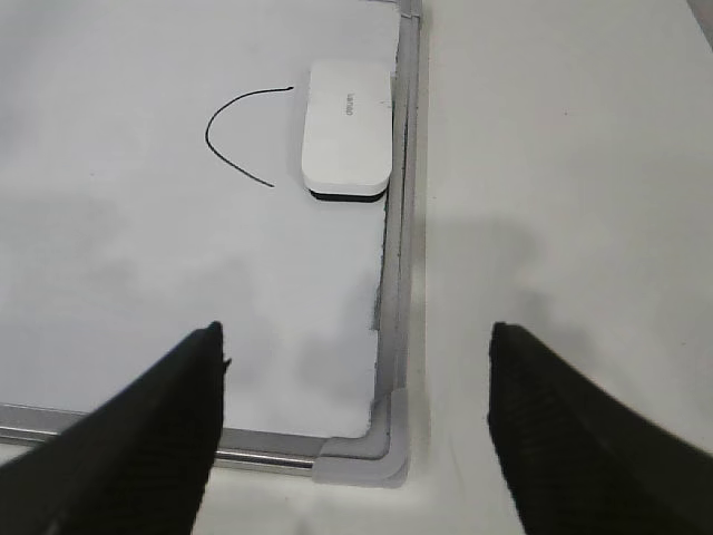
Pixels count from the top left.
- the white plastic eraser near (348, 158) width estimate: 2.5in.
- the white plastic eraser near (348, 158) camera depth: 14.8in.
